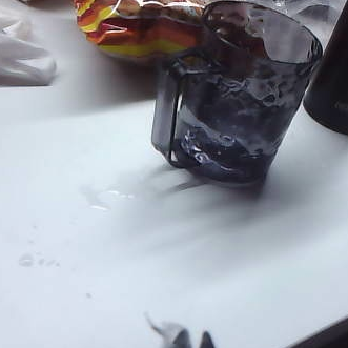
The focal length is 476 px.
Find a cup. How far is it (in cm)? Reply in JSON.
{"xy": [235, 96], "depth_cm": 27.3}
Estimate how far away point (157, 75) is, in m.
0.400
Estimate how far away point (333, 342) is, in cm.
26.7
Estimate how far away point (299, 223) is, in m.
0.313
